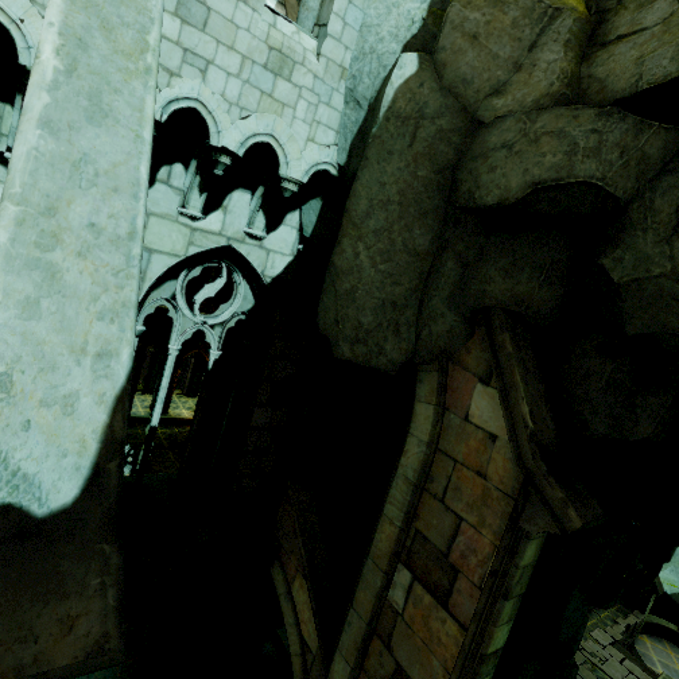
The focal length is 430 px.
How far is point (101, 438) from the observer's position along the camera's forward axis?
2.59 meters

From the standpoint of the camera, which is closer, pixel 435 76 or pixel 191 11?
pixel 191 11

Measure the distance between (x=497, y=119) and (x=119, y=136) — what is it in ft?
16.4

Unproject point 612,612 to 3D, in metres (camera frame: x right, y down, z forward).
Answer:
(14.29, 14.20, 24.29)

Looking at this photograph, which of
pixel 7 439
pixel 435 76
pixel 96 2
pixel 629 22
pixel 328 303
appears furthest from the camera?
pixel 328 303

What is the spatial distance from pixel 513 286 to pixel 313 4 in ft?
19.4

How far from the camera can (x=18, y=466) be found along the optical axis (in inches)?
90.3

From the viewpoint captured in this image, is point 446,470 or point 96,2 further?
point 446,470

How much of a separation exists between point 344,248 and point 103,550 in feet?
18.7

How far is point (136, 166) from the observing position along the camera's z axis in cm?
324

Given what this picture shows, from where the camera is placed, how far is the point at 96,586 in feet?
7.29

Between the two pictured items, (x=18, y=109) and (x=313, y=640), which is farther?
(x=313, y=640)

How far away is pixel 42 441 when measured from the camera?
2392 mm

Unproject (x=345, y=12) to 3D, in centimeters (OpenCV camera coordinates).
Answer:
(10, -533, 667)

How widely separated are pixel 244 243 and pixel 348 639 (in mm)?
7240

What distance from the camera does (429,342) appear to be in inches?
274

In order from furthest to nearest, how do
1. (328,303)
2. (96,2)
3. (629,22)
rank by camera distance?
(328,303), (629,22), (96,2)

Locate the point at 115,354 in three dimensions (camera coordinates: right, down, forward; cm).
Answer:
(-146, 9, 276)

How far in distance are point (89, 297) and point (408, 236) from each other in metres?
5.07

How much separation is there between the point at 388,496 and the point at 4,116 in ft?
26.4

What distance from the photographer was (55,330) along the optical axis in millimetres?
2577

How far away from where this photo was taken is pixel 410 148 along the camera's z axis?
21.0 ft

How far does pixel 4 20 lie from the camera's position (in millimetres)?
4496
